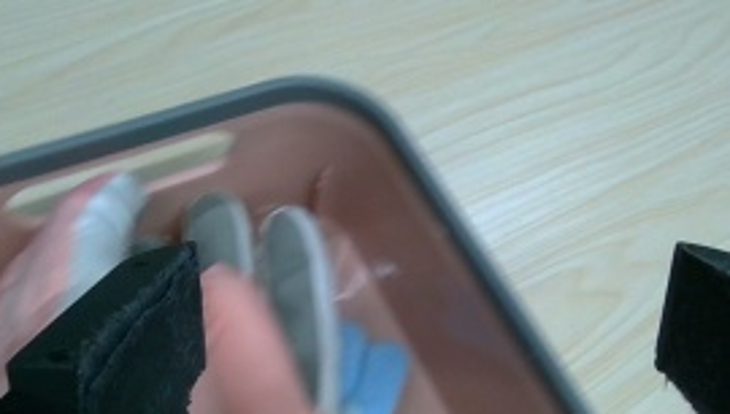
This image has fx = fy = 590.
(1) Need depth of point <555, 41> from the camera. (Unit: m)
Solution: 0.404 m or so.
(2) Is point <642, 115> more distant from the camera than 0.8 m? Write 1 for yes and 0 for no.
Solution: 0
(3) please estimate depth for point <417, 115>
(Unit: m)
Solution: I'd estimate 0.353 m.
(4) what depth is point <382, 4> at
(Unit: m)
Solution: 0.398 m or so.
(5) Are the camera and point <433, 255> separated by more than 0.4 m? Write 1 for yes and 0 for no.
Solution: 0
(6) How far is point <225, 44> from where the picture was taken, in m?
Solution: That's 0.359 m.
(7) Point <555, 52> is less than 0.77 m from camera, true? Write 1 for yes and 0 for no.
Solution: 1
